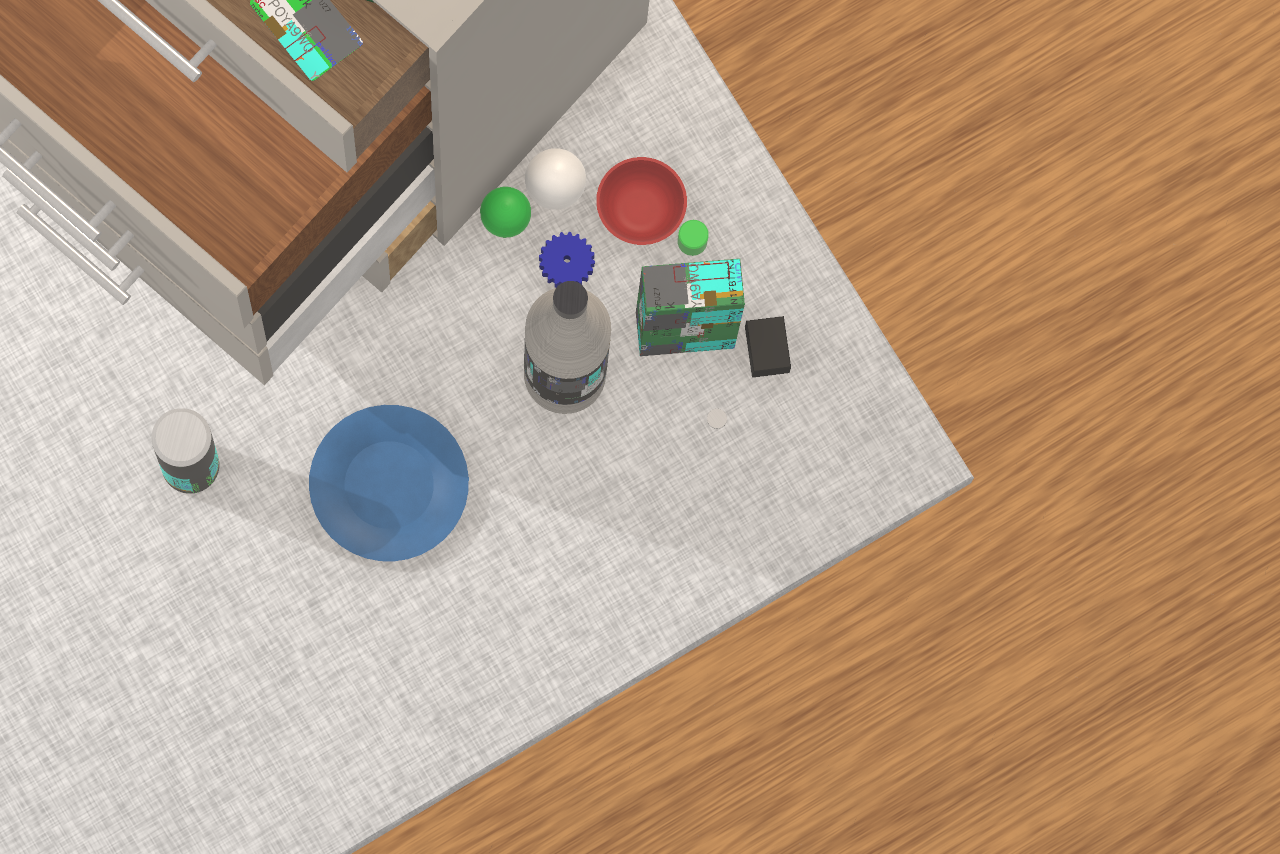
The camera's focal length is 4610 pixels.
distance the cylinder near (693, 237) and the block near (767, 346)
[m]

0.12 meters.

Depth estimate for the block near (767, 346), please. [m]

4.23 meters.

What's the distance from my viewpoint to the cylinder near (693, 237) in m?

4.25 meters.

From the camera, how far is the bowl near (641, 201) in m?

4.28 meters.

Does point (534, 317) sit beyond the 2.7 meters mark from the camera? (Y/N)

Y.

